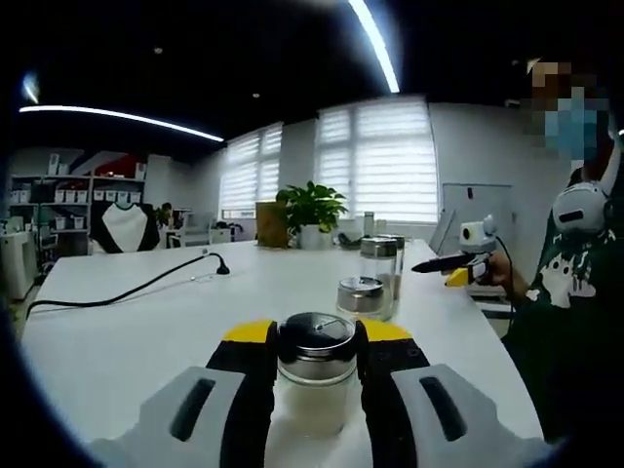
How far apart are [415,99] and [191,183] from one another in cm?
521.1

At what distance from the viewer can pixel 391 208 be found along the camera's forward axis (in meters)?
2.365

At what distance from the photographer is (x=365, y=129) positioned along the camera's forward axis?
2.467m

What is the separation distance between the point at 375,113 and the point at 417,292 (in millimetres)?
2693

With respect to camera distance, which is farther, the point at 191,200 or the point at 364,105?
the point at 191,200

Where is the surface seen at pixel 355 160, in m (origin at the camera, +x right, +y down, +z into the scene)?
(0.476, -0.939, 2.551)

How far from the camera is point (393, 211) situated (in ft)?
7.720

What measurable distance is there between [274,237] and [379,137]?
2.081 m

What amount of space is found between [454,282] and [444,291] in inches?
5.53

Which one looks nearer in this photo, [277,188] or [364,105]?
[364,105]

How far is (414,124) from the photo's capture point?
2139 millimetres

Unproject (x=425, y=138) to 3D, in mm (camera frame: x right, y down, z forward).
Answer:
(1307, -1141, 2088)

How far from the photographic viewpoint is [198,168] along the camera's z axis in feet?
14.233

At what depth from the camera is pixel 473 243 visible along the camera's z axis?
0.323 m

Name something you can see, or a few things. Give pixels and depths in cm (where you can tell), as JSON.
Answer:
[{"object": "small glass seasoning jar", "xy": [315, 375]}, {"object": "white table", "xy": [146, 341]}, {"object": "potted plant", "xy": [312, 210], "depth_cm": 104.4}, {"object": "tall bottle", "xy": [382, 258], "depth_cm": 26.8}, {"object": "black cable", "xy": [127, 291]}]

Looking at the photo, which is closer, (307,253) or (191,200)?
(307,253)

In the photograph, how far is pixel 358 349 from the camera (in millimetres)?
89

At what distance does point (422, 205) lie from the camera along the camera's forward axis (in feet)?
7.123
